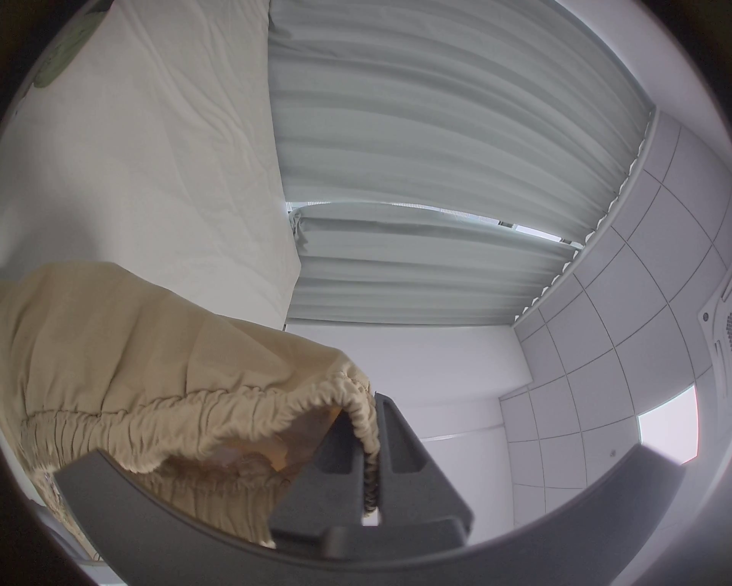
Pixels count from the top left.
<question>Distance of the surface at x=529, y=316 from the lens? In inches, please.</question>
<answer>The distance between the lens and the surface at x=529, y=316 is 78.8 in.</answer>
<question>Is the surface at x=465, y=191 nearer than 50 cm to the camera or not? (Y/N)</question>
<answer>N</answer>
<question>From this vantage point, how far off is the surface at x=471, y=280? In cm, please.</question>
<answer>Measured from the camera, the surface at x=471, y=280 is 161.8 cm away.</answer>
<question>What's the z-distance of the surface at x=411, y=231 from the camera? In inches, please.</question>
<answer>The surface at x=411, y=231 appears at a camera distance of 49.5 in.</answer>
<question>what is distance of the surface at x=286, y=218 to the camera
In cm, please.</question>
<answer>The distance from the camera to the surface at x=286, y=218 is 115.1 cm.</answer>
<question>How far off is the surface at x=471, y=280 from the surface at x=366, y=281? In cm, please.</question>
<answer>A string stretched from the surface at x=366, y=281 to the surface at x=471, y=280 would measure 92.8 cm.</answer>
